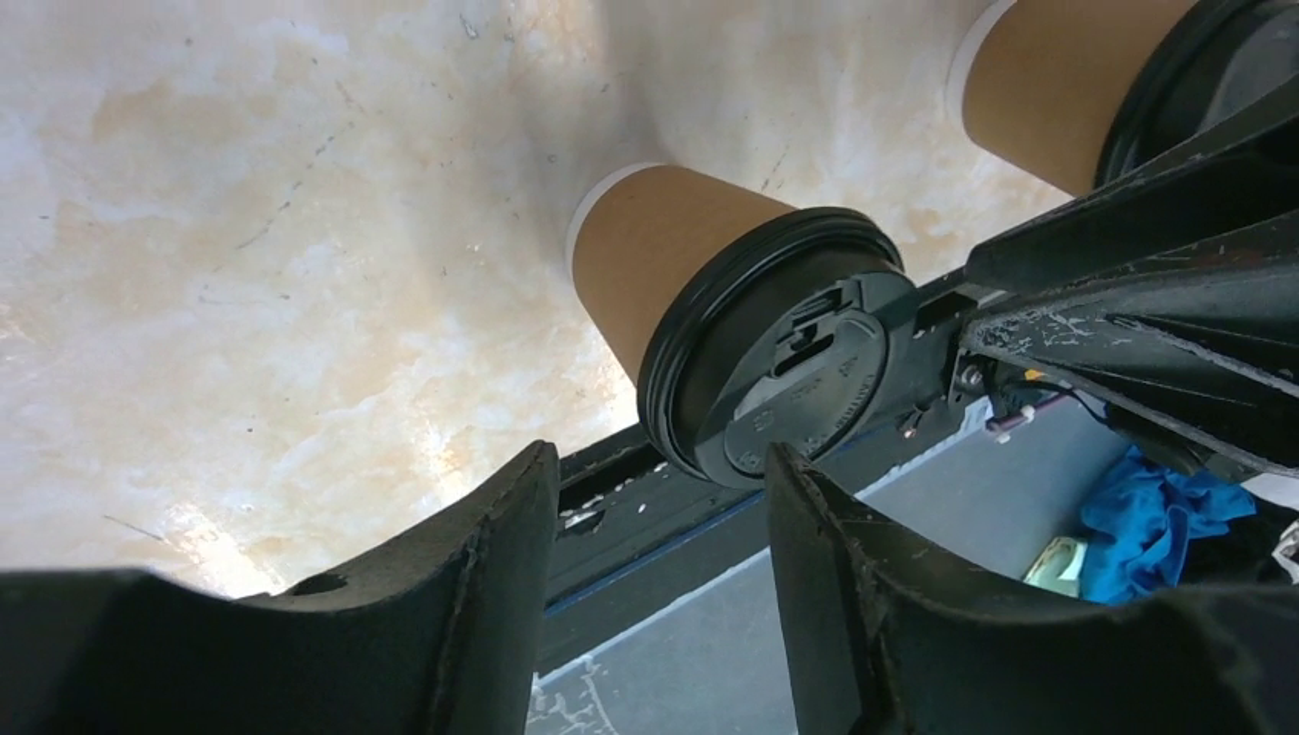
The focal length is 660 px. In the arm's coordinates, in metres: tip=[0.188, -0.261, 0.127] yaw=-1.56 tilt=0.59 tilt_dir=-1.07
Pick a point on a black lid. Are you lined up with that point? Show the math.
Black lid: at (772, 345)
Spot straight below the gripper: (494, 261)
Error right in the image ≈ 0.037 m
Error up in the image ≈ 0.013 m (measured parallel to the ground, though from here the point appears below the landing spot)
Image right, in the arm's axes = (cos(yaw), sin(yaw)) = (cos(-1.56), sin(-1.56)) = (0.011, -1.000)
Image up, in the arm's axes = (-sin(yaw), cos(yaw)) = (1.000, 0.011)
Move = error right × image right + error up × image up = 0.037 × (0.011, -1.000) + 0.013 × (1.000, 0.011) = (0.013, -0.037) m
Goal = tip + move = (0.188, -0.261) + (0.013, -0.037) = (0.201, -0.298) m
Length of the move = √(0.013² + (-0.037)²) = 0.039 m
Lined up (within 0.02 m)? 0.039 ≥ 0.02, so no
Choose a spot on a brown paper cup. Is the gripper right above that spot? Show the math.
Brown paper cup: at (1053, 54)
Spot straight below the gripper: (494, 261)
Error right in the image ≈ 0.211 m
Error up in the image ≈ 0.059 m
Image right, in the arm's axes = (cos(yaw), sin(yaw)) = (cos(-1.56), sin(-1.56)) = (0.011, -1.000)
Image up, in the arm's axes = (-sin(yaw), cos(yaw)) = (1.000, 0.011)
Move = error right × image right + error up × image up = 0.211 × (0.011, -1.000) + 0.059 × (1.000, 0.011) = (0.061, -0.210) m
Goal = tip + move = (0.188, -0.261) + (0.061, -0.210) = (0.249, -0.471) m
Length of the move = √(0.061² + (-0.210)²) = 0.219 m
Lined up (within 0.02 m)? 0.219 ≥ 0.02, so no
